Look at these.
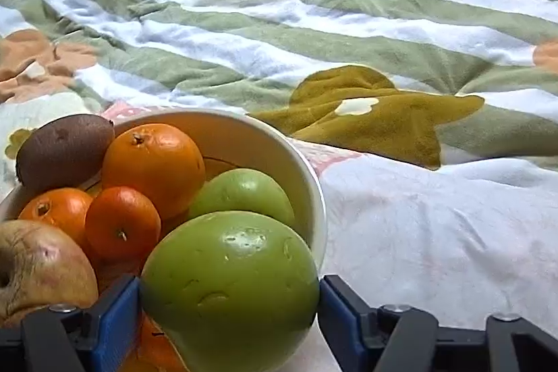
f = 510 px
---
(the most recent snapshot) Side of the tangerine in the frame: left.
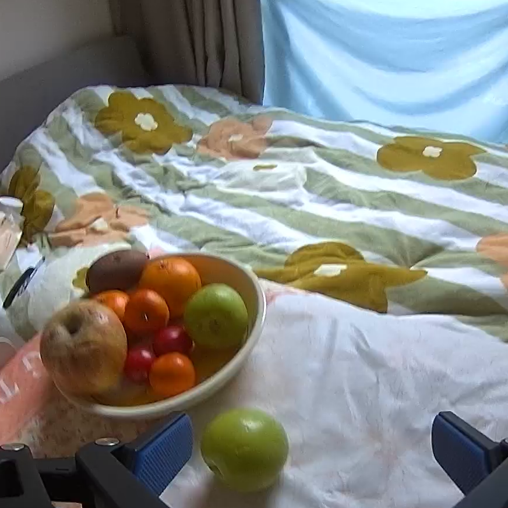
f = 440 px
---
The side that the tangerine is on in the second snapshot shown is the left.
